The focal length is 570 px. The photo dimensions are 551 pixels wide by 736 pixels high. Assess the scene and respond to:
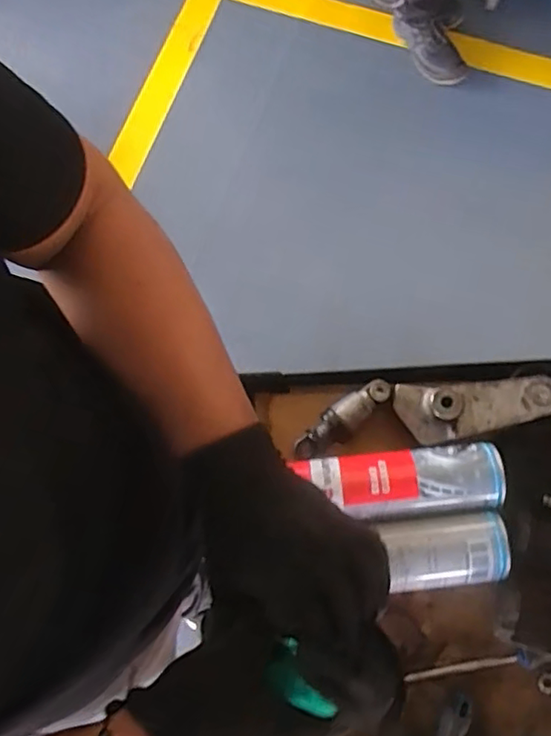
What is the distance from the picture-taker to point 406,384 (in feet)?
1.970

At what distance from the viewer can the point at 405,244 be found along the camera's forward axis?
6.420ft

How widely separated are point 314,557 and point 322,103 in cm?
185.7

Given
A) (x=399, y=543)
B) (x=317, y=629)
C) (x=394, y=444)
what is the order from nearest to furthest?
(x=317, y=629), (x=399, y=543), (x=394, y=444)

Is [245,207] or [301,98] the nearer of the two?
[301,98]

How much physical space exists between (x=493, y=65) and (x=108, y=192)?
5.441ft

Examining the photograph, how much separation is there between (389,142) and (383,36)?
32.0 cm

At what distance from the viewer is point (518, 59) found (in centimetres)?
163.3

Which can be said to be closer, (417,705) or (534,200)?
(417,705)

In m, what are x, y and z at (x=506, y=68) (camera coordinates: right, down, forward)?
(0.715, -0.931, 1.628)

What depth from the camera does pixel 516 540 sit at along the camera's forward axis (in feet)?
1.791

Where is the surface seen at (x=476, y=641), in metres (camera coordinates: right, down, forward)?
(0.203, 0.272, 0.563)

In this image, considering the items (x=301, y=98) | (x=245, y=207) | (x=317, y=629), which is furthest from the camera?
(x=245, y=207)

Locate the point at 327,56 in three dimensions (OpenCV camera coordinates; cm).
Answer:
(17.7, -102.6, 179.9)

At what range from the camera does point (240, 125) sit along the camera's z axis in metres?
2.121

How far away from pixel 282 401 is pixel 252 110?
1744 mm

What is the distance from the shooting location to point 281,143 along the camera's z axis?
2041 mm

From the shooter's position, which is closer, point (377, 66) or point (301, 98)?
point (377, 66)

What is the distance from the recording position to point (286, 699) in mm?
345

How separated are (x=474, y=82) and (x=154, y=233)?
5.230ft

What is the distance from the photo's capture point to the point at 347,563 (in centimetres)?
35.2

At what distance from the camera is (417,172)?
1862mm

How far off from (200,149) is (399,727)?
211.3 cm
